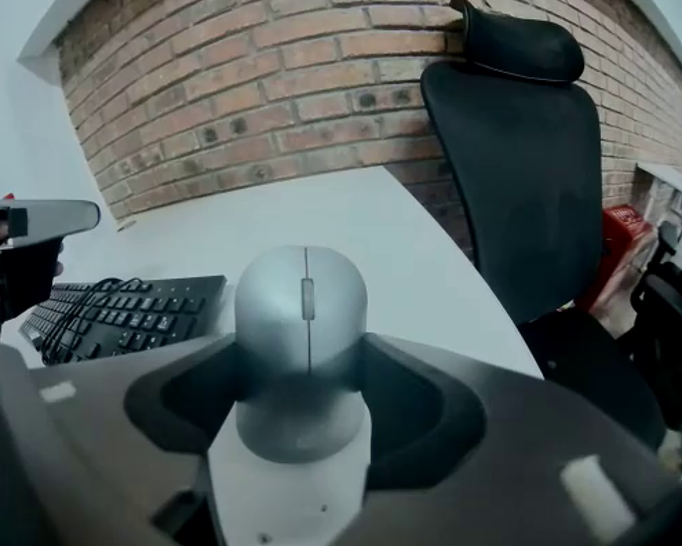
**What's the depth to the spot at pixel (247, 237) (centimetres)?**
about 27.3 cm

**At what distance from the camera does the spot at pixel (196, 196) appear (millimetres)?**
about 449 mm

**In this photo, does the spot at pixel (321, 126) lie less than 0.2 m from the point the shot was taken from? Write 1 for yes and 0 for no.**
0

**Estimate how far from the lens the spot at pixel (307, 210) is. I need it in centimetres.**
about 31.4 cm

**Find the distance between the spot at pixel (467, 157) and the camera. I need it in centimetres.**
about 27.6 cm

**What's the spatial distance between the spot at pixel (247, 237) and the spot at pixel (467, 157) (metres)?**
about 0.355 m

